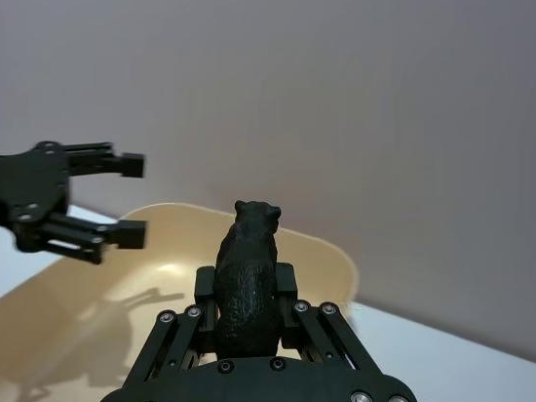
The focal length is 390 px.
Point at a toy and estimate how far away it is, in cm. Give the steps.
Pixel: (248, 265)
Endpoints: (214, 279), (276, 279)
Size in pixels = 276 - 214 = 62 px
Physical size: about 2.6 cm
Depth = focal length * physical size / size in pixels = 390 * 2.6 / 62 = 16.4 cm
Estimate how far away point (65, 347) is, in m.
0.36
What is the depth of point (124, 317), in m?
0.39
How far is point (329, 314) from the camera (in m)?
0.15
